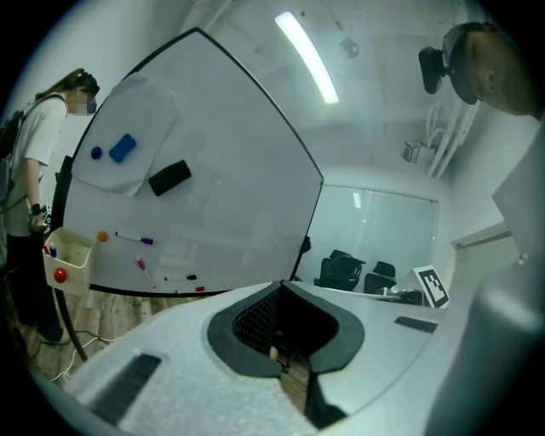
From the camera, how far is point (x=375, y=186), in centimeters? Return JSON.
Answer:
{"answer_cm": 197.5}
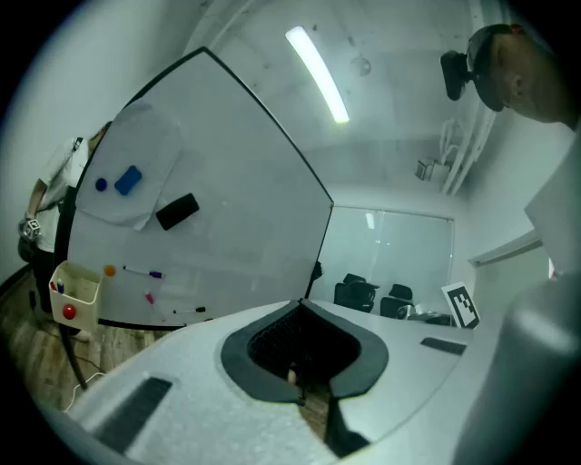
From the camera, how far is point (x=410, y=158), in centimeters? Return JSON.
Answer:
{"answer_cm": 181.1}
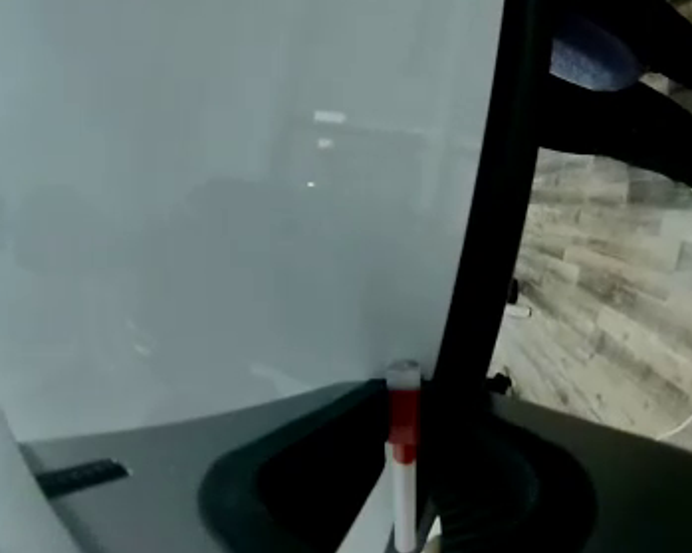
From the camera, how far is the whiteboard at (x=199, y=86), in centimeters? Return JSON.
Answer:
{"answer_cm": 10.0}
